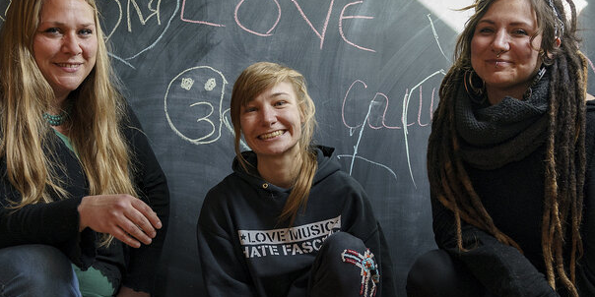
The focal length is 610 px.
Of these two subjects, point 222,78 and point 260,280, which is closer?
point 260,280

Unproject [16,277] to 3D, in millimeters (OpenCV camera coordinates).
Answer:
(-601, 276, 1305)

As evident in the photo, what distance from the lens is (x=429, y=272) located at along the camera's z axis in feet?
5.01

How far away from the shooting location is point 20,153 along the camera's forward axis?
143 centimetres

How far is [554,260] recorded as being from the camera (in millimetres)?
1442

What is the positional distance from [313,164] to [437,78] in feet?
1.90

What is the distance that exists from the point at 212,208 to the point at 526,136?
0.81 meters

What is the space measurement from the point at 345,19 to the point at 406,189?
58 centimetres

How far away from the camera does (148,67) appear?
1969 millimetres

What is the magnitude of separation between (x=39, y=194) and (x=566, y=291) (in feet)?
4.06

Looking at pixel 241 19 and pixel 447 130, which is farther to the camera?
pixel 241 19

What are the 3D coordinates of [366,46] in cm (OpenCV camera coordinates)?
(22, -33, 196)

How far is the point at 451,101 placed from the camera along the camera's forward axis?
5.25 feet

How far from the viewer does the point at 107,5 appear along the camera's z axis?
1.97 metres

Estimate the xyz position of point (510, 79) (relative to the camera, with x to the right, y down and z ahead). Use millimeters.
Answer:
(510, -167, 1484)

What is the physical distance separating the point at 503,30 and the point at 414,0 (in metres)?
0.53

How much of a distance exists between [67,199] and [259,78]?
1.89ft

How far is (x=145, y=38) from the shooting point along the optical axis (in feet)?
6.45

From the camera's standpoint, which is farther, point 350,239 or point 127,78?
point 127,78

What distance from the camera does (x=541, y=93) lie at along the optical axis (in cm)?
145

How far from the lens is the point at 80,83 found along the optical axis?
1643 mm
